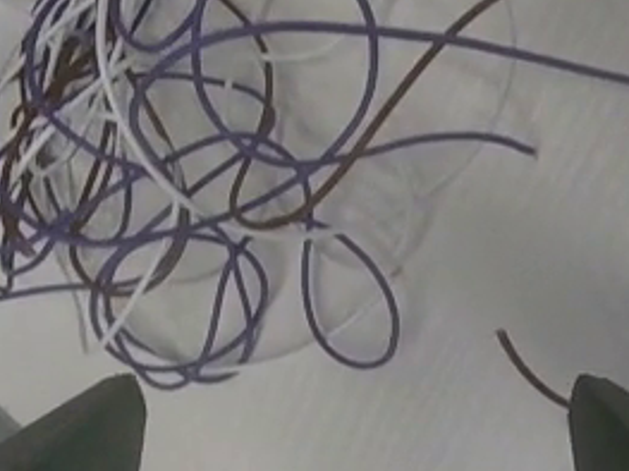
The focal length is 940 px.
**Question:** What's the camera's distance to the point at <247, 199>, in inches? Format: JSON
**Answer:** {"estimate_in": 10.5}

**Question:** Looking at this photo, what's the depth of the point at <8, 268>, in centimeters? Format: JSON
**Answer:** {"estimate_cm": 31.2}

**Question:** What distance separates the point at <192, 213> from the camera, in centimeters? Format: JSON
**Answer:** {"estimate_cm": 27.7}

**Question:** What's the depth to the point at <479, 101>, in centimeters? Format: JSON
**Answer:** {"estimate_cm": 23.6}

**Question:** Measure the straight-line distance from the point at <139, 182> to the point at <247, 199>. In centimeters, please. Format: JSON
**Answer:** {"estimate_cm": 3.9}

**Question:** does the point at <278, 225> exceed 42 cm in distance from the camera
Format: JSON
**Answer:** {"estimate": false}

